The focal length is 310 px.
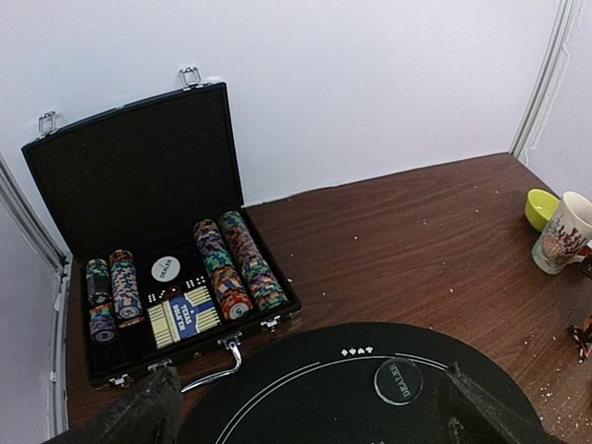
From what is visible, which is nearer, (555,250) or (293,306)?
(293,306)

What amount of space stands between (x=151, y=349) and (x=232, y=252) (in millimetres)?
179

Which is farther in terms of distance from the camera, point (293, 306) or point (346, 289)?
point (346, 289)

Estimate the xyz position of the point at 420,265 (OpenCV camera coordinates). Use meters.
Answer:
(0.186, 0.055, 0.477)

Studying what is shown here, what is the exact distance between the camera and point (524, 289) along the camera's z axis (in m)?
0.440

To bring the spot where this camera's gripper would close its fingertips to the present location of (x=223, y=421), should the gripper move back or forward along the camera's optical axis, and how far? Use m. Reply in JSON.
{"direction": "forward", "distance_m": 0.210}

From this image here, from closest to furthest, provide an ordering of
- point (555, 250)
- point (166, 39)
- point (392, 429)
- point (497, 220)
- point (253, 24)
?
point (392, 429)
point (166, 39)
point (253, 24)
point (555, 250)
point (497, 220)

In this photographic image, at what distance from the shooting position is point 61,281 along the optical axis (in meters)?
0.455

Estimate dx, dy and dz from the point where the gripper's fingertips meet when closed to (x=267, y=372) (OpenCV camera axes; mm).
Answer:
(-46, 118, 255)

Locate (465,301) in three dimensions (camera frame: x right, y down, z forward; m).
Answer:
(0.247, 0.108, 0.428)

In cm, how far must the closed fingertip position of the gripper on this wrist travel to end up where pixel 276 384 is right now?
27.9

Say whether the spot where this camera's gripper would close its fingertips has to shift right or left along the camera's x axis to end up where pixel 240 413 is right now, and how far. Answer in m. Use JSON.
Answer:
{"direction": "left", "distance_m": 0.075}

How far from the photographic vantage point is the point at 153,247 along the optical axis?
0.451 m

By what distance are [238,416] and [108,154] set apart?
1.219 feet

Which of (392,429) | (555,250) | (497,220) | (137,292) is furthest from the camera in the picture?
(497,220)

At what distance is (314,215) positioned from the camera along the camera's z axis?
1.798ft

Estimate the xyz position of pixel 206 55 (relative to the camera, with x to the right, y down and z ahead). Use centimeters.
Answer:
(-13.4, -23.9, 36.3)

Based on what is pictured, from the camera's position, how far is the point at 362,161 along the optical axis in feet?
1.961

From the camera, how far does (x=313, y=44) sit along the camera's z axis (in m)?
0.407

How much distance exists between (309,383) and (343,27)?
498 mm

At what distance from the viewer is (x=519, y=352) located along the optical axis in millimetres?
364

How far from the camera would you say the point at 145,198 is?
0.418 m

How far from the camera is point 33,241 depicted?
1.335 ft

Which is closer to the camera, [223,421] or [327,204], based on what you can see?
[223,421]

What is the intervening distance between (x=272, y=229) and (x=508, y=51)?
0.664m

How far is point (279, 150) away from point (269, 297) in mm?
256

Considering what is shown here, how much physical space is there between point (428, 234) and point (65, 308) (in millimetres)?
649
